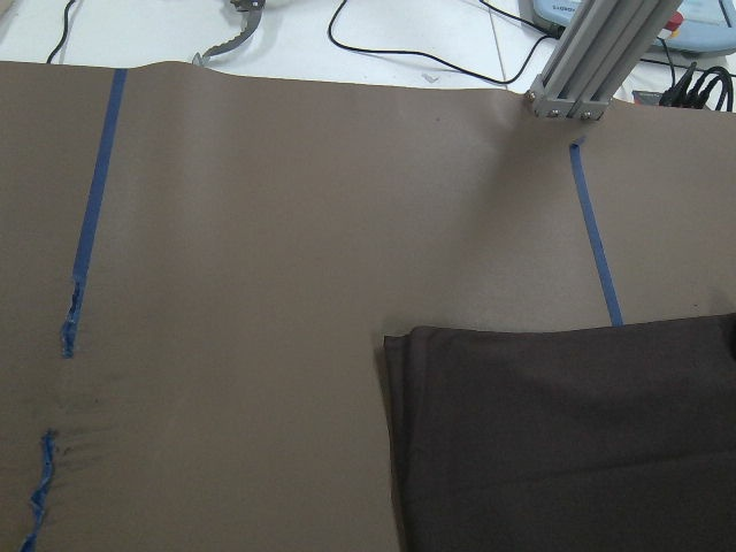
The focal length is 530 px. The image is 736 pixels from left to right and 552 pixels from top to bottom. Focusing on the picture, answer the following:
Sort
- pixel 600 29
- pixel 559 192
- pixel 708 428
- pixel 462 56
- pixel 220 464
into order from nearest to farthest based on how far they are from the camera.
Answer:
pixel 220 464 → pixel 708 428 → pixel 600 29 → pixel 559 192 → pixel 462 56

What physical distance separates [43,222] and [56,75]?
0.145m

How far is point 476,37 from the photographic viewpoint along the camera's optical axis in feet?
2.308

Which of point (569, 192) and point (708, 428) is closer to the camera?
point (708, 428)

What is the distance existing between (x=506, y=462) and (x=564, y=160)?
27.9 cm

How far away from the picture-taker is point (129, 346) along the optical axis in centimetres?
35.8

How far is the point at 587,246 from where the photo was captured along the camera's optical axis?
44.9 centimetres

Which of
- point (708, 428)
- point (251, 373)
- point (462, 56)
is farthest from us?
point (462, 56)

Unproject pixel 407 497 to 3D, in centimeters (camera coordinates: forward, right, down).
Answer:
(34.0, 2.5, 13.9)

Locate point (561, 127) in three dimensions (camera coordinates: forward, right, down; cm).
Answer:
(50.5, 18.2, -14.4)

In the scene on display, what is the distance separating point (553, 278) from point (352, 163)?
0.191 metres

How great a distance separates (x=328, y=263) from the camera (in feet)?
1.336

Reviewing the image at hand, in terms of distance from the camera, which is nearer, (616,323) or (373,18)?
(616,323)

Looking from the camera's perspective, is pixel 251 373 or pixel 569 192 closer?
pixel 251 373

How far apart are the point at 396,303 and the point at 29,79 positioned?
35.6cm

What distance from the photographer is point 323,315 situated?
1.274ft

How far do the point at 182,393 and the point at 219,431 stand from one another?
0.116 feet

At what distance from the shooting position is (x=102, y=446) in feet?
1.080

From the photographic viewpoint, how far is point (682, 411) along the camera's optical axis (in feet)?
1.296

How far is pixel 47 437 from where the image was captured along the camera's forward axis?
12.87 inches

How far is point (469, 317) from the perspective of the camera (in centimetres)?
40.5

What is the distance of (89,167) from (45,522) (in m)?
0.253

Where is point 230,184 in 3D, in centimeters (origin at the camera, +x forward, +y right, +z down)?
(42.5, -11.0, -7.5)
